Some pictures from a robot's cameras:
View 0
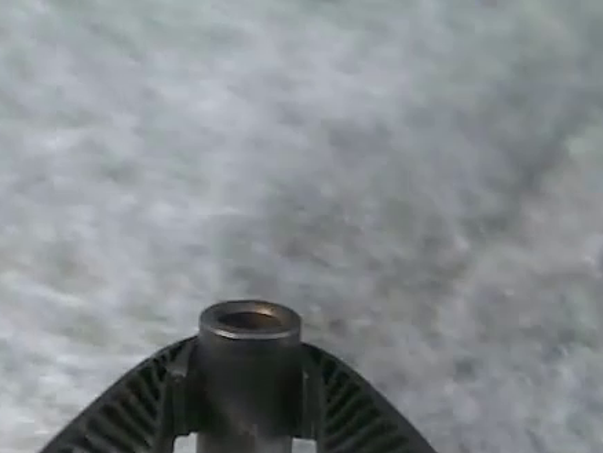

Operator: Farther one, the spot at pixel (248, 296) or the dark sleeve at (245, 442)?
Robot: spot at pixel (248, 296)
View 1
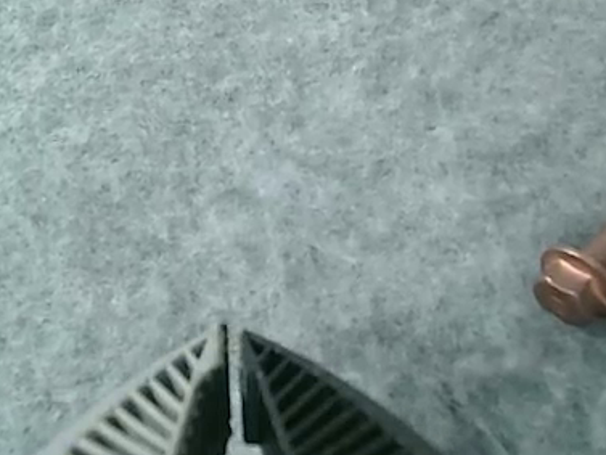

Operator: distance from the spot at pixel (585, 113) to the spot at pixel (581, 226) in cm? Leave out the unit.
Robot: 3.2
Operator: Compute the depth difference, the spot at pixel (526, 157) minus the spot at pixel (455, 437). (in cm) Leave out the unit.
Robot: 2.5
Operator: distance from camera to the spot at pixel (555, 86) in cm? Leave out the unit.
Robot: 19.2
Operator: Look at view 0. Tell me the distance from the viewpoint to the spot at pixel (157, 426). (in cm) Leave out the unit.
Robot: 9.7
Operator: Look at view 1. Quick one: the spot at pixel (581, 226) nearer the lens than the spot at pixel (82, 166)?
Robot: yes
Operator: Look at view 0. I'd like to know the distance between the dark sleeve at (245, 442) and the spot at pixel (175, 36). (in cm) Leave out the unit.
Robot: 7.5
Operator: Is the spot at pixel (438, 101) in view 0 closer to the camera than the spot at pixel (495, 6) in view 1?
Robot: yes
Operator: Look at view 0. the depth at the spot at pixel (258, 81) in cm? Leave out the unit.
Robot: 12.0
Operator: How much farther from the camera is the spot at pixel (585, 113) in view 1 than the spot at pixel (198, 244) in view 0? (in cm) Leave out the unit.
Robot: 6.0
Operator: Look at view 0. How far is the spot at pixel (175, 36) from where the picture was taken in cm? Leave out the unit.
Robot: 11.7
